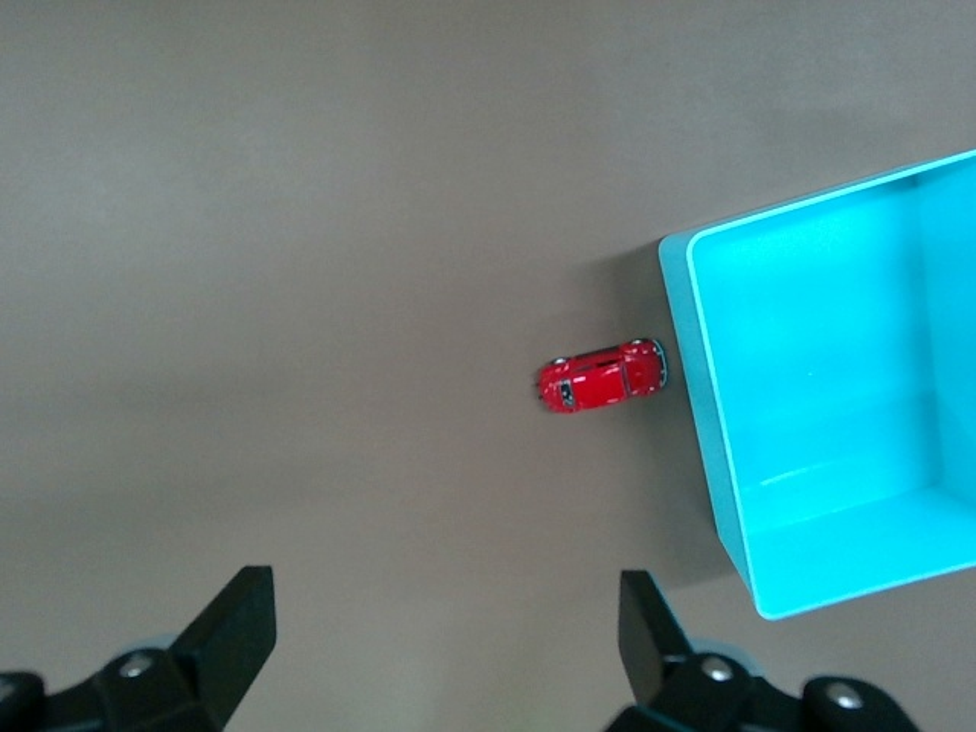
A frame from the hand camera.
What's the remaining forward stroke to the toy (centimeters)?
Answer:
33.2 cm
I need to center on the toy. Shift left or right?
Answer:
right
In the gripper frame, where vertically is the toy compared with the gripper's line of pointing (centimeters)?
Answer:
up: 1.3 cm
